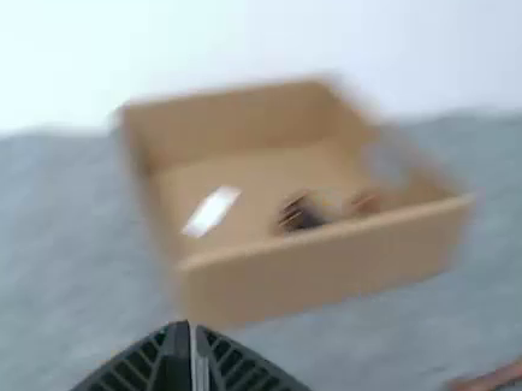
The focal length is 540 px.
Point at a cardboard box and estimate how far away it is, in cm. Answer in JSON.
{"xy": [276, 141], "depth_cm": 48.4}
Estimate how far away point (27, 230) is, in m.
0.398
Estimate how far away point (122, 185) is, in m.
0.439
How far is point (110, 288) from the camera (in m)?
0.358
